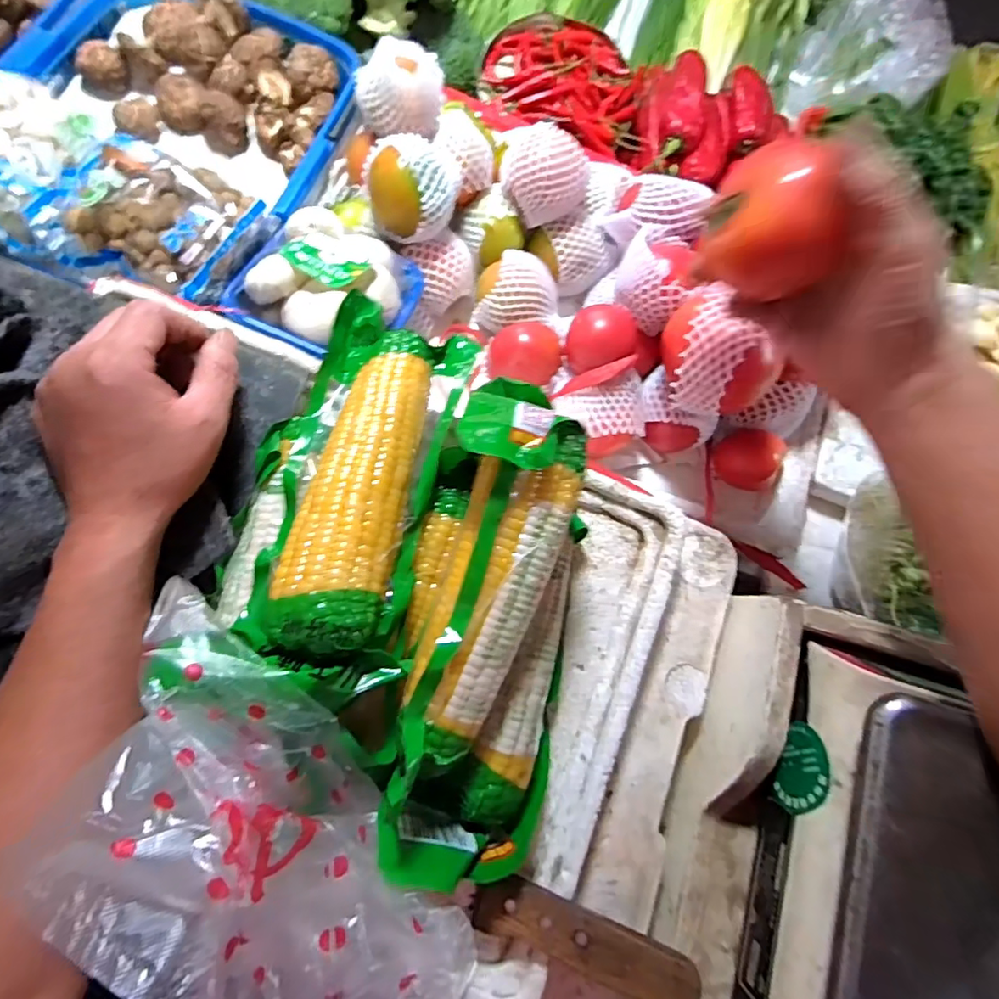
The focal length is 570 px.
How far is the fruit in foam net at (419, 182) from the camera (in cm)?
48.5
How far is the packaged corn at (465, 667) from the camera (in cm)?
30.9
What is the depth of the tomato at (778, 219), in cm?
29.0
